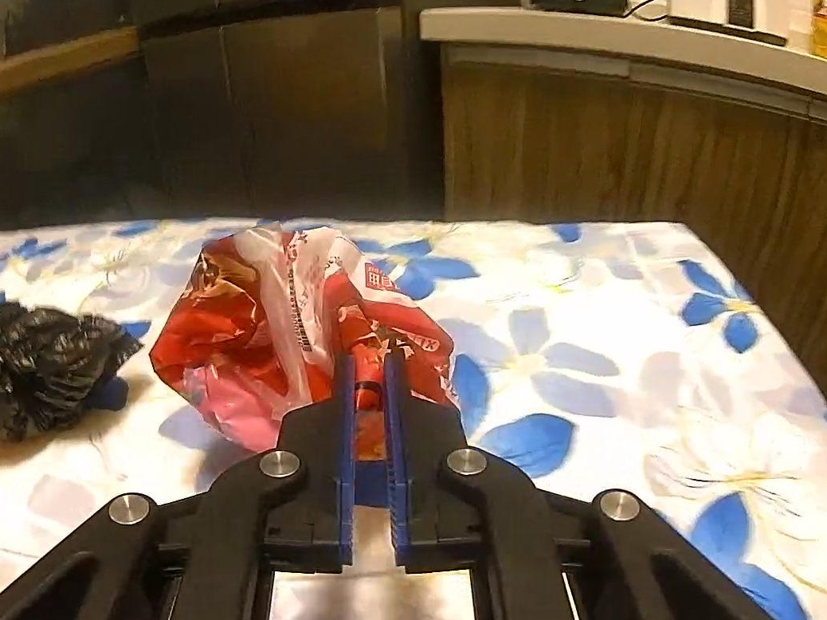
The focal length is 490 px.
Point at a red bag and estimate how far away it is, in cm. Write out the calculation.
Position in the image: (272, 304)
Opposite edges: (223, 434), (380, 271)
Span in the image = sqrt((380 - 223)**2 + (434 - 271)**2) = 226 px
Actual span ~ 7.4 cm
Distance from the camera = focal length * actual span / span in the image = 490 * 7.4 / 226 = 16.0 cm
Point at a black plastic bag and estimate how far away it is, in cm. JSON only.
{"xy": [28, 375], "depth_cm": 17.2}
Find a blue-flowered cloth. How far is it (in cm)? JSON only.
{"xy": [612, 358], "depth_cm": 24.5}
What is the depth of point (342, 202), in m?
0.89
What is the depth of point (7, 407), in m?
0.17
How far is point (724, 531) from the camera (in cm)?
13.3
